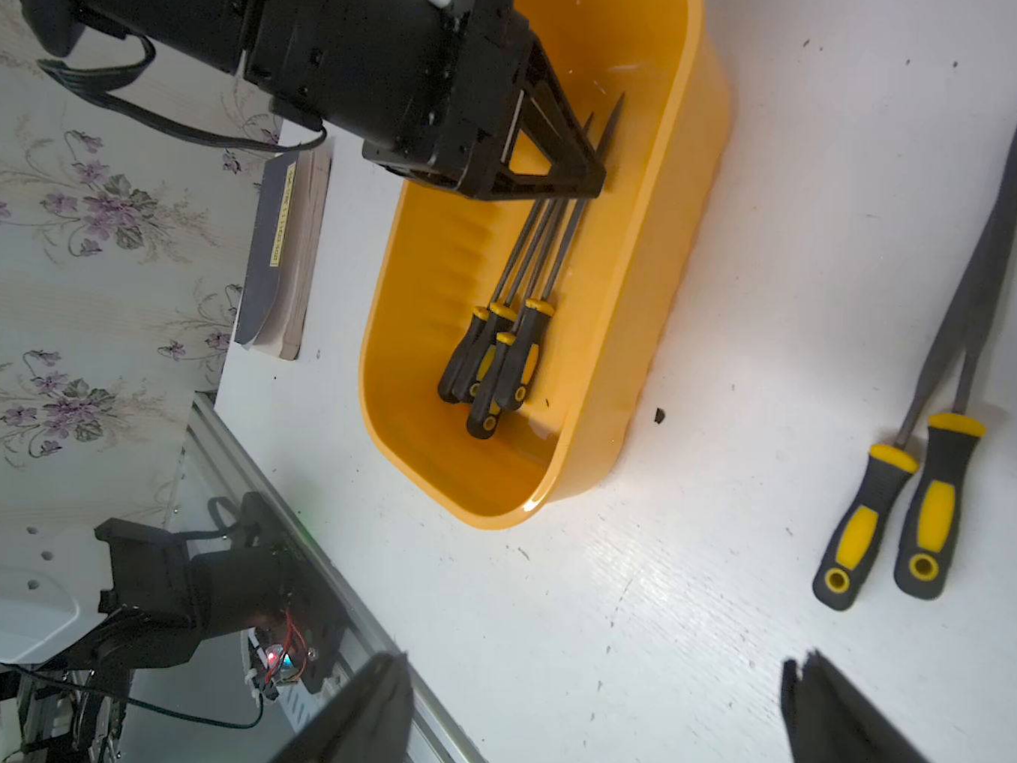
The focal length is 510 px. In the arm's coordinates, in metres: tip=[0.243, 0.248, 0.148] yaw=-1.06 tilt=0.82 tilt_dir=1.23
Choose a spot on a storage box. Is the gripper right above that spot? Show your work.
Storage box: pixel (643, 245)
Going straight down, the gripper lands at: (783, 562)
Gap right in the picture: about -0.033 m
Gap up in the picture: about 0.116 m
Picture right, in the arm's axes = (cos(yaw), sin(yaw)) = (cos(-1.06), sin(-1.06)) = (0.489, -0.872)
Picture up, in the arm's axes = (-sin(yaw), cos(yaw)) = (0.872, 0.489)
Move = gap right * picture right + gap up * picture up = -0.033 * (0.489, -0.872) + 0.116 * (0.872, 0.489) = (0.085, 0.086) m
Goal = tip + move = (0.243, 0.248) + (0.085, 0.086) = (0.328, 0.334) m
Distance to move = sqrt(0.085^2 + 0.086^2) = 0.121 m
Lined up (within 0.02 m)? 0.121 >= 0.02, so no
